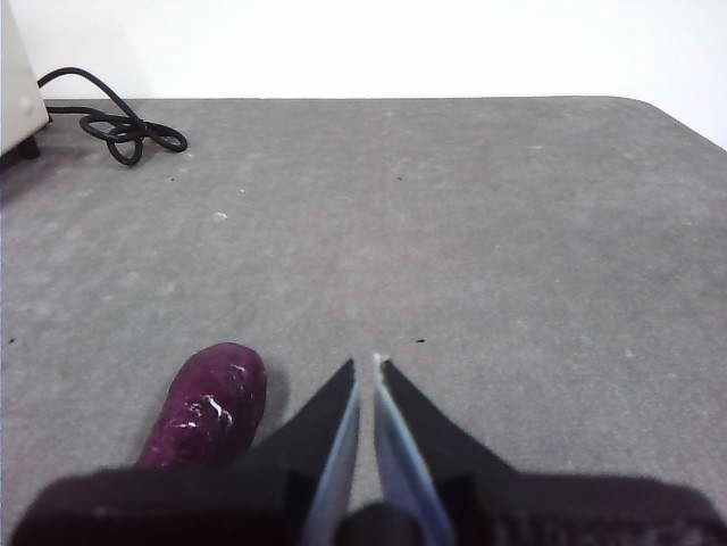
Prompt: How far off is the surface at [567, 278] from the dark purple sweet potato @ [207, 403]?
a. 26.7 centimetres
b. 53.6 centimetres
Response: a. 26.7 centimetres

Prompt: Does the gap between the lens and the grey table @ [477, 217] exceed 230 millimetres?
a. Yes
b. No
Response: a. Yes

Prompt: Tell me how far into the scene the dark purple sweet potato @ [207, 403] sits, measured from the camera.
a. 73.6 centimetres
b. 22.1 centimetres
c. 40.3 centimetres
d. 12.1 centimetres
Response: b. 22.1 centimetres

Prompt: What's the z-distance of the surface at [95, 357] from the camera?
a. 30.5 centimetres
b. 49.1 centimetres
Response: a. 30.5 centimetres

